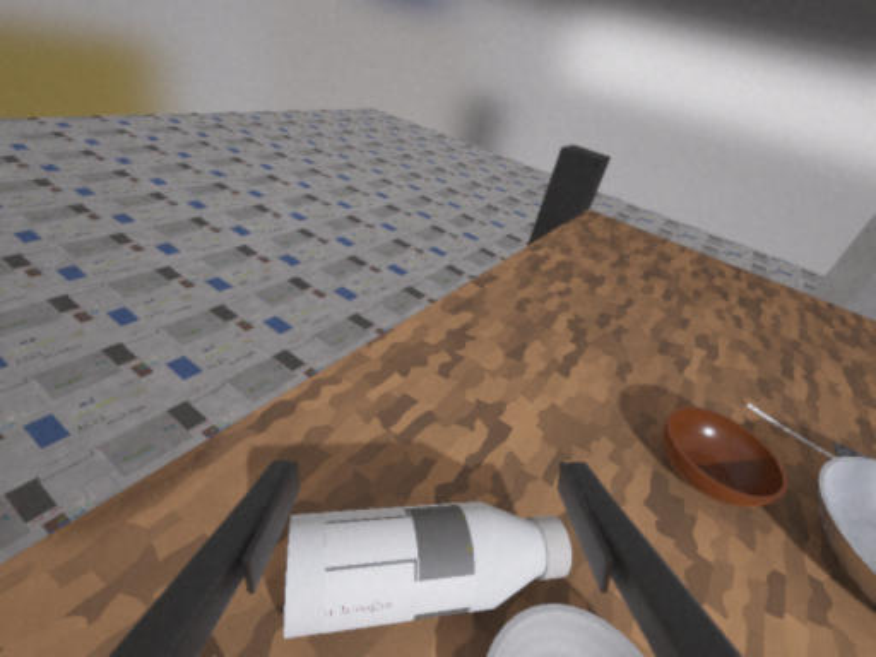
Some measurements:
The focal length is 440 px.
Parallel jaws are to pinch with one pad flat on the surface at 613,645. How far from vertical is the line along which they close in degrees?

62°

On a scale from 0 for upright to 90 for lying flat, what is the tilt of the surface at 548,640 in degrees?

47°

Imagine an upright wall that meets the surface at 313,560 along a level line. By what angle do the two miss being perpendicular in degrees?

16°

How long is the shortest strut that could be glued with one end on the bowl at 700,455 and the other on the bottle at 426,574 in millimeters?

123 millimetres

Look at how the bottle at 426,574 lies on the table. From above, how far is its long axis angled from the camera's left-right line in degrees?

12°

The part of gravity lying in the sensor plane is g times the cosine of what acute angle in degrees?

35°

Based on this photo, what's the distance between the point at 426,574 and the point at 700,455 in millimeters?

259 millimetres

